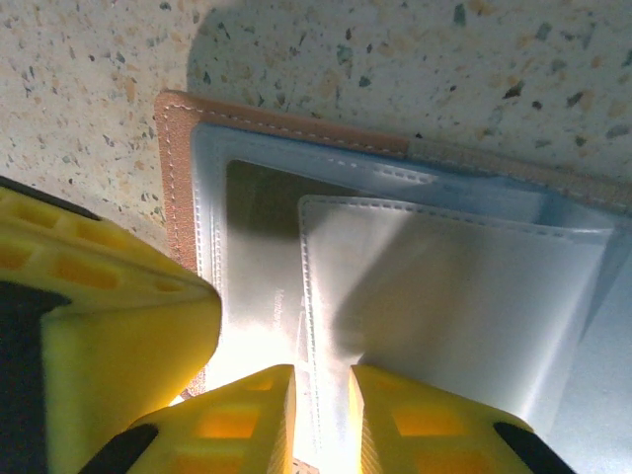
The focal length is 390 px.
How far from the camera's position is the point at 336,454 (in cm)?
11.7

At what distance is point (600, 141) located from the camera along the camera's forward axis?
0.06 meters

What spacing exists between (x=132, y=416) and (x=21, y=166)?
110 mm

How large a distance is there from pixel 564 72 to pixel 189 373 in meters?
0.09

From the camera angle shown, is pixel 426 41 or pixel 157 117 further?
pixel 157 117

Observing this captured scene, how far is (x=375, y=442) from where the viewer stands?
6.0 centimetres

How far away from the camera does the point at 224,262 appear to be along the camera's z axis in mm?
102

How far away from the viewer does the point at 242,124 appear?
88 mm

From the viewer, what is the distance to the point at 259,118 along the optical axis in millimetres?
85

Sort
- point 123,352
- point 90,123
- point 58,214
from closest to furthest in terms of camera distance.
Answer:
1. point 123,352
2. point 58,214
3. point 90,123

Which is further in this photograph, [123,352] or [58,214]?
[58,214]

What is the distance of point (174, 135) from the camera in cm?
9.7

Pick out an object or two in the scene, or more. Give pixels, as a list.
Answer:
- clear inner sleeve (444,286)

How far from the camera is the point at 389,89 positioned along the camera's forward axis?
0.07m

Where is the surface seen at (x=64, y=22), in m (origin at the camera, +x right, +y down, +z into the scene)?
(-0.064, -0.055, 0.097)

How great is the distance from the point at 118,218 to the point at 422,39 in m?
0.10

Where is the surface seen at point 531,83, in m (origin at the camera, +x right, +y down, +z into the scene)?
(0.035, -0.026, 0.063)
